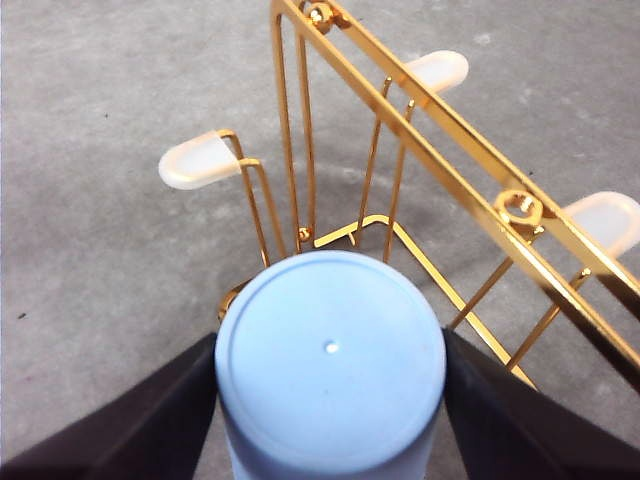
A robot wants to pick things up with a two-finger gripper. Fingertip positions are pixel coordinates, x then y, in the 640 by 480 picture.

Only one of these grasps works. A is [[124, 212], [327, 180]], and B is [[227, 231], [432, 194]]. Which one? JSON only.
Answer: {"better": "A", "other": "finger_hits_object"}

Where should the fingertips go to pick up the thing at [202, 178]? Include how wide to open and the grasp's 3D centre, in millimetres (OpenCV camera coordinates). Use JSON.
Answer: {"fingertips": [[146, 247], [293, 169]], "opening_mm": 64, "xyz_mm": [-40, -13, 176]}

